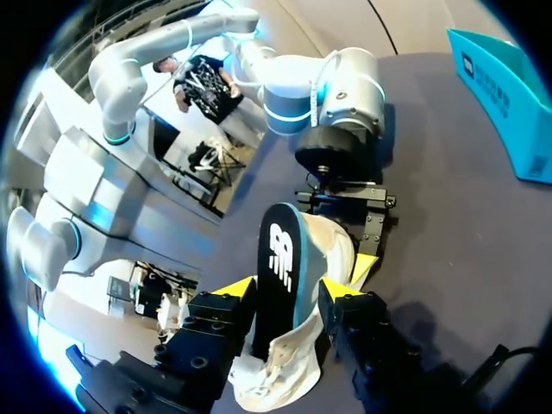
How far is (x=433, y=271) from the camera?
6.00 inches

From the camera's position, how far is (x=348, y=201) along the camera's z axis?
0.21m

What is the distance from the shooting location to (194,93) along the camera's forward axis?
1.16 metres

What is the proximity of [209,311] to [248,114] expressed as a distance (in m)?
1.65

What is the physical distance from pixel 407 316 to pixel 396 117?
0.34 metres

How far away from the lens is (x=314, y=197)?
9.41 inches

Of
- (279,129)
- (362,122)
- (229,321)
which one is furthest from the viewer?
(279,129)

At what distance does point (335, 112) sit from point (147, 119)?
2.058ft

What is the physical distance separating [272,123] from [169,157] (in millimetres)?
2636

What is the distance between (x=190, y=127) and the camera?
2.25 metres

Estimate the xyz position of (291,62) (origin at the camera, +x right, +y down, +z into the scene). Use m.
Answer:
(0.005, -0.242, 0.220)

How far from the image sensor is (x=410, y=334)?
0.440 ft

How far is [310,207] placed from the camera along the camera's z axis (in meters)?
0.24

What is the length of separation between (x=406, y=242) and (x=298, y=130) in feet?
0.97

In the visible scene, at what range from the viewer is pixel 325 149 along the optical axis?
0.15 metres

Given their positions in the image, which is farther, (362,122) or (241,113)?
(241,113)

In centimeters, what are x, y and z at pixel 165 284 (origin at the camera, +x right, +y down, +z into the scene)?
(-157.9, 92.6, 180.8)

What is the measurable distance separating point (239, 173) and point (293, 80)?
2.20 m

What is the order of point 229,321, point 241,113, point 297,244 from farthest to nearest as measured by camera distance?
1. point 241,113
2. point 297,244
3. point 229,321

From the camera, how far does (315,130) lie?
0.16 meters

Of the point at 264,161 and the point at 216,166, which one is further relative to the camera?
the point at 216,166

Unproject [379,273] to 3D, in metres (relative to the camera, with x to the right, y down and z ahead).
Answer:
(0.113, 0.076, 0.194)

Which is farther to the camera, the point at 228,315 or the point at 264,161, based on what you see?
the point at 264,161
